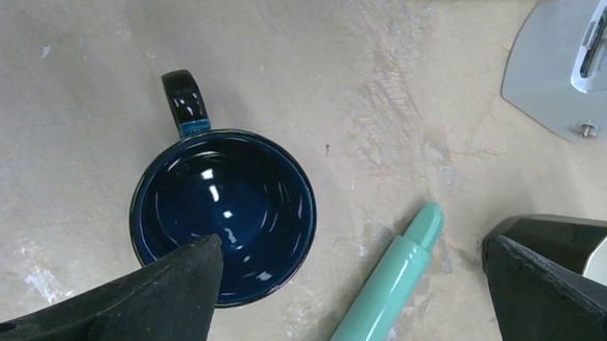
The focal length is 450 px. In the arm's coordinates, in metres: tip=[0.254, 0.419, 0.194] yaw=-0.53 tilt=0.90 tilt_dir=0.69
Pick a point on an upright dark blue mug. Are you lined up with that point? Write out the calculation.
Upright dark blue mug: pixel (223, 210)
Where the gripper would land if lowered straight down: (254, 232)
Gap right in the image ≈ -0.020 m
Gap up in the image ≈ 0.015 m
Image right, in the arm's axes = (cos(yaw), sin(yaw)) = (cos(-0.53), sin(-0.53)) = (0.863, -0.506)
Image up, in the arm's axes = (-sin(yaw), cos(yaw)) = (0.506, 0.863)
Move = gap right * image right + gap up * image up = -0.020 * (0.863, -0.506) + 0.015 * (0.506, 0.863) = (-0.010, 0.023) m
New position = tip + move = (0.254, 0.419) + (-0.010, 0.023) = (0.244, 0.442) m
Distance to move = sqrt((-0.010)^2 + 0.023^2) = 0.025 m
Lined up (within 0.02 m)? 0.025 >= 0.02, so no
